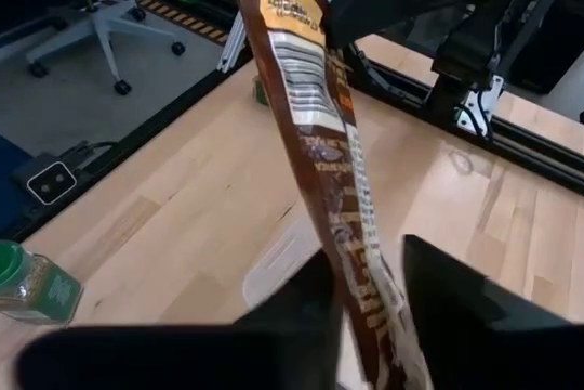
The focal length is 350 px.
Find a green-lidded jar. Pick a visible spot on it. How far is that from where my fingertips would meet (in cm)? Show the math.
Where the fingertips would meet: at (370, 255), depth ≈ 10.9 cm
Green-lidded jar: at (35, 290), depth ≈ 30.4 cm
Forward = object depth - fingertip depth = 30.4 - 10.9 = 19.5 cm
Right of the fingertips ≈ -27.5 cm
Down from the fingertips ≈ 6.5 cm
Distance = sqrt(forward^2 + right^2 + down^2) = sqrt(19.5^2 + (-27.5)^2 + 6.5^2) = 34.3 cm
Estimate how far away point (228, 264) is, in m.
0.420
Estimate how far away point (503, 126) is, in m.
0.642
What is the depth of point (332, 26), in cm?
10.5
